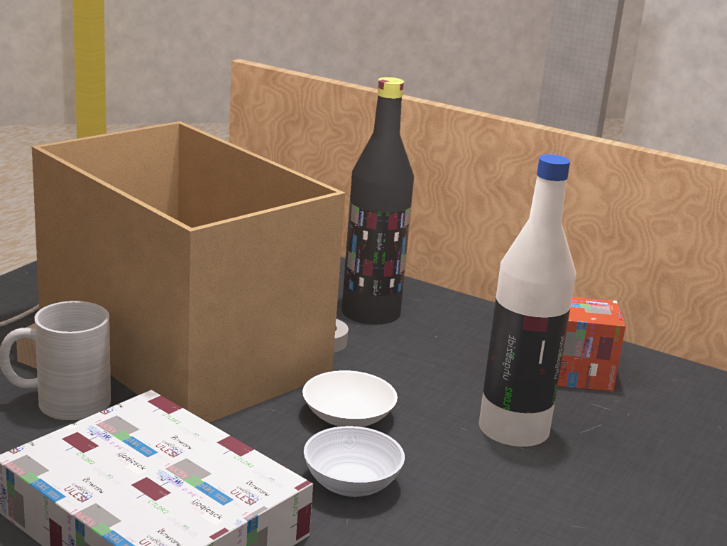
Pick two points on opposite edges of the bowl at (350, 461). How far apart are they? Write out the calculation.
Physical size ≈ 9.3 cm
Opposite edges: (306, 461), (403, 461)
Size in pixels = 403 - 306 = 97 px
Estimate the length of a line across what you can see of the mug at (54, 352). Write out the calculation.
Physical size ≈ 11.8 cm
Opposite edges: (54, 304), (56, 418)
Size in pixels = √((56 - 54)² + (418 - 304)²) = 114 px
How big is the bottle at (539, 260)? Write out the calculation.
Physical size ≈ 30.6 cm
Opposite edges: (513, 445), (554, 155)
Size in pixels = √((554 - 513)² + (445 - 155)²) = 293 px
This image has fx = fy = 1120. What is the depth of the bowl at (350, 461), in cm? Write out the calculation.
Distance from the camera = focal length · physical size / size in pixels = 1120 · 9.3 / 97 = 107.4 cm
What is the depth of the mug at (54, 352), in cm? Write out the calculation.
Distance from the camera = focal length · physical size / size in pixels = 1120 · 11.8 / 114 = 115.9 cm
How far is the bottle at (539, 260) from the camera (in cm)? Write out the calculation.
Distance from the camera = focal length · physical size / size in pixels = 1120 · 30.6 / 293 = 117.0 cm
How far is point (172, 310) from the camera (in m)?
1.110
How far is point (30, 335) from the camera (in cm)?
113.2
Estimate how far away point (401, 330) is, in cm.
139.0
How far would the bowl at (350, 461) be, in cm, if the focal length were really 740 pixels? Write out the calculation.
Distance from the camera = focal length · physical size / size in pixels = 740 · 9.3 / 97 = 70.9 cm
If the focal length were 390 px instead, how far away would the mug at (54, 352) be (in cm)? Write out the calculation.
Distance from the camera = focal length · physical size / size in pixels = 390 · 11.8 / 114 = 40.4 cm
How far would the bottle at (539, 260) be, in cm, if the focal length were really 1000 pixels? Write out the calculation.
Distance from the camera = focal length · physical size / size in pixels = 1000 · 30.6 / 293 = 104.4 cm
